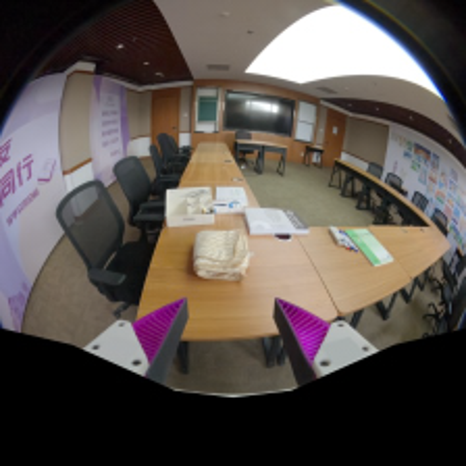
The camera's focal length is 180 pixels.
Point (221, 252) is 2.0 inches above the table.
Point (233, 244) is 2.3 inches above the table.
